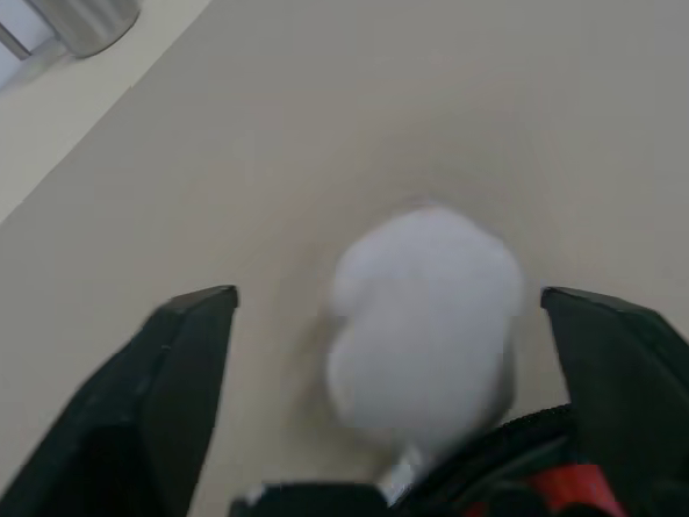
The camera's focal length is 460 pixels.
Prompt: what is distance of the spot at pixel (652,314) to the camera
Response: 7.5 centimeters

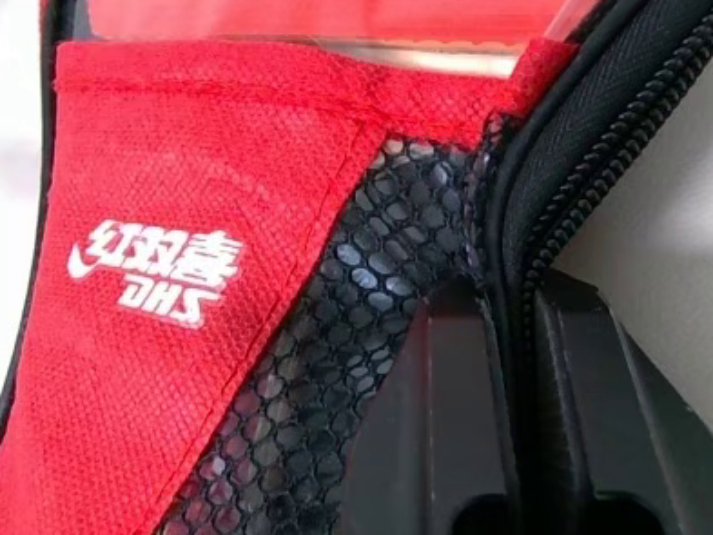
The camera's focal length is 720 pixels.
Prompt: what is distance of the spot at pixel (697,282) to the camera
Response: 9.3 centimeters

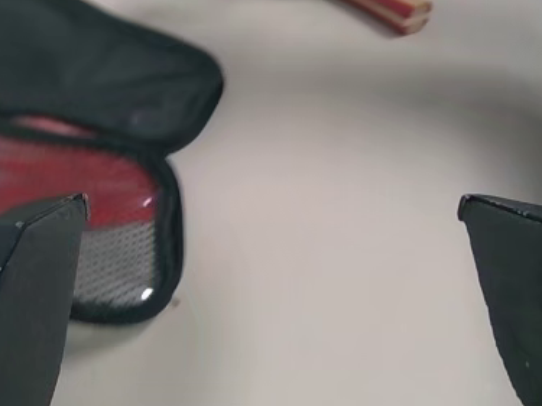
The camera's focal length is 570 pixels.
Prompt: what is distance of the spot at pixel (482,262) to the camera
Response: 10.2 centimeters

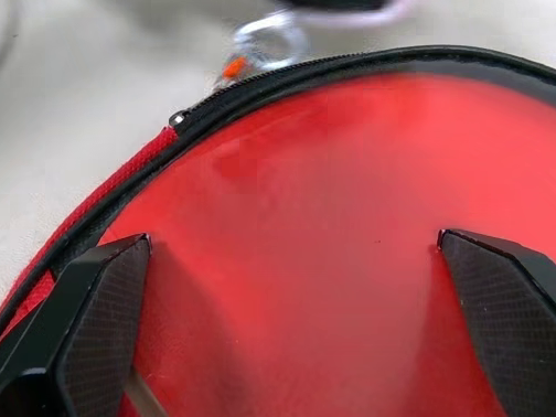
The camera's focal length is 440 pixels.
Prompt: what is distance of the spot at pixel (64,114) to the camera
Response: 14.3 centimeters

